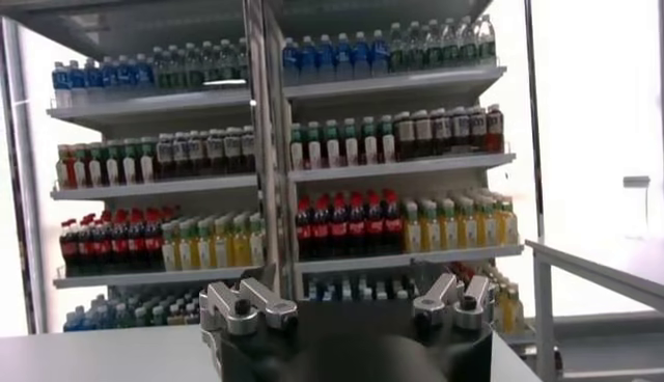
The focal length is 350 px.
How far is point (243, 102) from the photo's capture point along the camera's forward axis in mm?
1377

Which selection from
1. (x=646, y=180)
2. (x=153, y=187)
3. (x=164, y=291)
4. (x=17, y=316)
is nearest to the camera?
(x=646, y=180)

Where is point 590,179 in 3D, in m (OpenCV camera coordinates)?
(1.375, -0.086, 1.844)

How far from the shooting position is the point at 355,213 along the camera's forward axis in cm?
134.3

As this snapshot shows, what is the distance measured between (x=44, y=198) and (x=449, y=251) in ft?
7.547

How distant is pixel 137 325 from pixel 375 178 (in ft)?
3.909

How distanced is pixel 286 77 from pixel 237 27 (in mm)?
399

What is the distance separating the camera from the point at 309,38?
1.397 m

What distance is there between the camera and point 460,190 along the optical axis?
1.595m

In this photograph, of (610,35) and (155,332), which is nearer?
(155,332)

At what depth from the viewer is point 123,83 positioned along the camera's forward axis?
55.45 inches

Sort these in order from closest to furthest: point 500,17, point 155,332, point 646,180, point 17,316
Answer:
1. point 155,332
2. point 646,180
3. point 500,17
4. point 17,316

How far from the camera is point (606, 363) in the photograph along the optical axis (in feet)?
5.537

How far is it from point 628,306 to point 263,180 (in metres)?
2.099

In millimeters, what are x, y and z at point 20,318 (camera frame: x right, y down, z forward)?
(-1914, 745, 2074)

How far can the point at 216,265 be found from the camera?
136.5 cm

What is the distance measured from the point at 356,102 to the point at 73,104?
1208mm

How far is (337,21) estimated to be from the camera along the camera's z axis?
1.597 m

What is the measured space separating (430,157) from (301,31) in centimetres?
88.7

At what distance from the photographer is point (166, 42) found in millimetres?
1634

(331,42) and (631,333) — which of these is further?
(631,333)

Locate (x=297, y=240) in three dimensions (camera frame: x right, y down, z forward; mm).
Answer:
(-155, 179, 1366)

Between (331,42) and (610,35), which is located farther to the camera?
(610,35)
